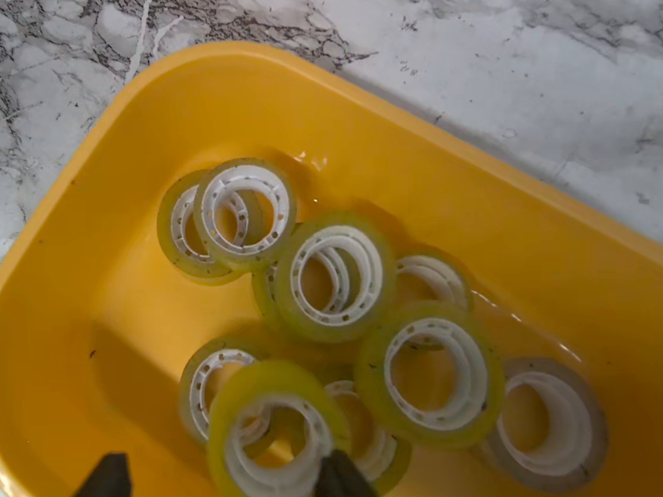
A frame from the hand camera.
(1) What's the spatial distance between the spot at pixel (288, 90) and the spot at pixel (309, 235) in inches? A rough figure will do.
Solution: 2 inches
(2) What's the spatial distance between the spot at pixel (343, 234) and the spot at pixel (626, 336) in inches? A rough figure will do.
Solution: 4 inches
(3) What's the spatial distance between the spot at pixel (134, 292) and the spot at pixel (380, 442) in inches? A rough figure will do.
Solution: 5 inches
